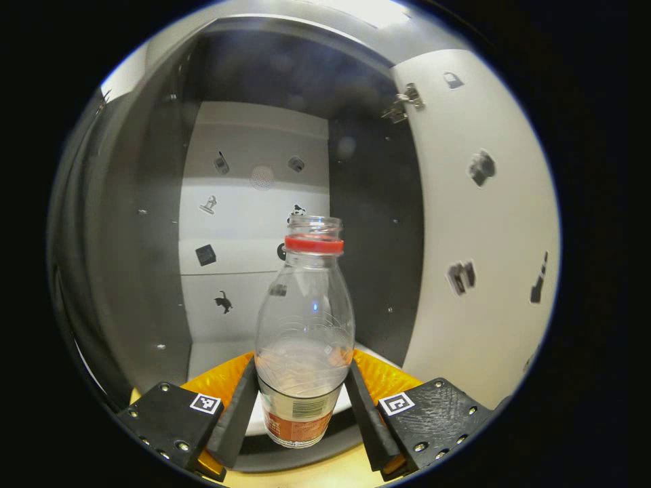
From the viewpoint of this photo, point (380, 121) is 342 mm away.
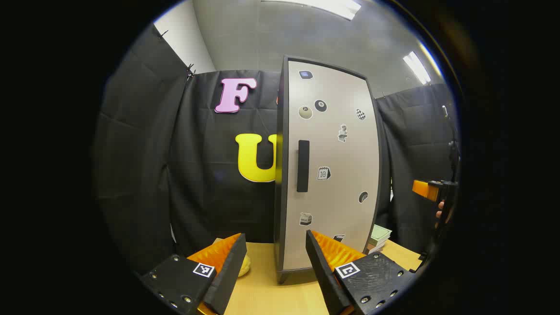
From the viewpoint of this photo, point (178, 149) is 900 mm away.
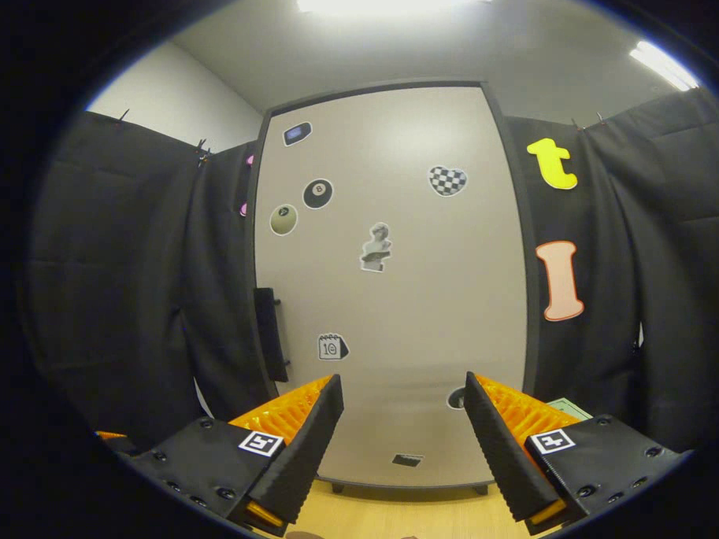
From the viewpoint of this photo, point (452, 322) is 281 mm away.
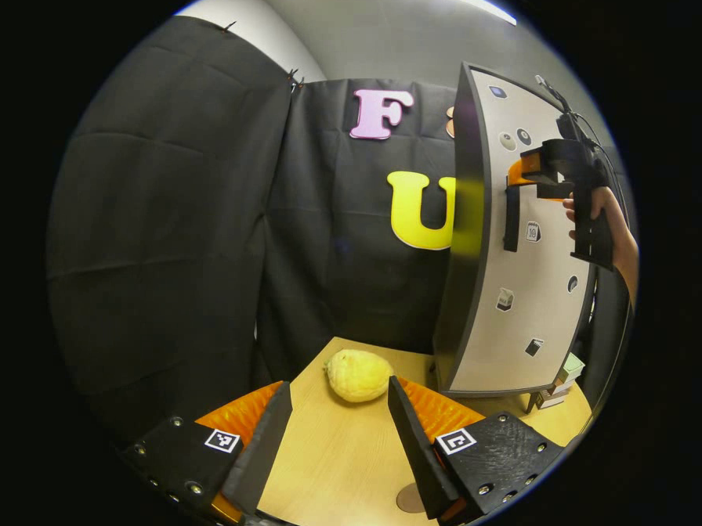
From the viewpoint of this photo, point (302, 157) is 1038 mm away.
